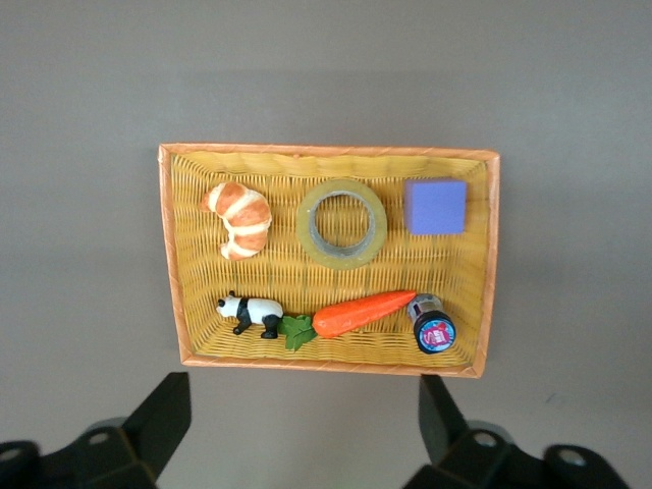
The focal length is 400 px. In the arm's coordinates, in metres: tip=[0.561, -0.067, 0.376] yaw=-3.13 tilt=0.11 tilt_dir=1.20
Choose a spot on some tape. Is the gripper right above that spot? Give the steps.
Tape: pixel (340, 222)
Spot straight below the gripper: (332, 241)
Gap right in the image: about 0.011 m
Gap up in the image: about 0.027 m
Image right, in the arm's axes = (cos(yaw), sin(yaw)) = (cos(-3.13), sin(-3.13)) = (-1.000, -0.012)
Image up, in the arm's axes = (-sin(yaw), cos(yaw)) = (0.012, -1.000)
Move = gap right * image right + gap up * image up = 0.011 * (-1.000, -0.012) + 0.027 * (0.012, -1.000) = (-0.011, -0.027) m
Goal = tip + move = (0.561, -0.067) + (-0.011, -0.027) = (0.550, -0.094) m
Distance to move = sqrt((-0.011)^2 + (-0.027)^2) = 0.029 m
Lined up (within 0.02 m)? 0.029 >= 0.02, so no
